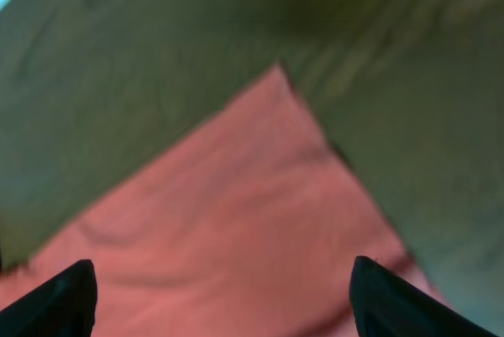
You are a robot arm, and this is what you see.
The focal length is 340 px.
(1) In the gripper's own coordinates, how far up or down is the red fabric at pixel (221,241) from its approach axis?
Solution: down 137 mm
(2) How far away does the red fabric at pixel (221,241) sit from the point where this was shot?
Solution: 331 mm
